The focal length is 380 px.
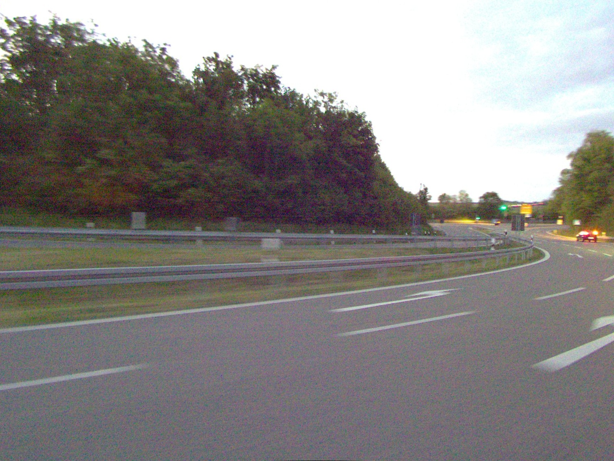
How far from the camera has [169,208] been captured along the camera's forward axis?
2512 cm

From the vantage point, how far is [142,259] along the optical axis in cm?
1096

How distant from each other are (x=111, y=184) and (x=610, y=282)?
2512 centimetres

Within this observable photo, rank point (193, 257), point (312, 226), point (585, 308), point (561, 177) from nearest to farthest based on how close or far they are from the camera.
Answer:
point (585, 308)
point (193, 257)
point (312, 226)
point (561, 177)

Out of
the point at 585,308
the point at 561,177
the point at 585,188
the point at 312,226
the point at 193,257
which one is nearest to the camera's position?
the point at 585,308

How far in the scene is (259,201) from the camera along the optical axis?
28473mm

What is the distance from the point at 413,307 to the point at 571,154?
3429 inches

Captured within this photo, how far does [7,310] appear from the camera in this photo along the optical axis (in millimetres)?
7835

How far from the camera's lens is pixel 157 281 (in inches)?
308

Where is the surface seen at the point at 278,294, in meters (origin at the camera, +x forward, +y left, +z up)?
(9.63, 0.72, -1.57)

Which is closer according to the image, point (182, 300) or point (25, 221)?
point (182, 300)

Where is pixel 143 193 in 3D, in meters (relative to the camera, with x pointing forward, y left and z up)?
(24.51, 10.38, 2.27)

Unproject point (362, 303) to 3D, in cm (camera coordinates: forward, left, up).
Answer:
(827, -124, -154)

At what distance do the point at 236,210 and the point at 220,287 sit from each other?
58.4 feet

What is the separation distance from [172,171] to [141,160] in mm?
1895

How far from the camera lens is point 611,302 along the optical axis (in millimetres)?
8357

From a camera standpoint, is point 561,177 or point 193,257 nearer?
point 193,257

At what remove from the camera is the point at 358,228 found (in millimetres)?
35772

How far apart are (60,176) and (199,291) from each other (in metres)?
20.4

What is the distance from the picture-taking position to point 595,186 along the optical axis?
222 feet

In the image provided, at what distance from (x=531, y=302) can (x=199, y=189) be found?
22479mm

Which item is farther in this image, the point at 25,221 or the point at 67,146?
the point at 67,146

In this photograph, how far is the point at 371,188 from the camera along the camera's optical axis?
122 feet
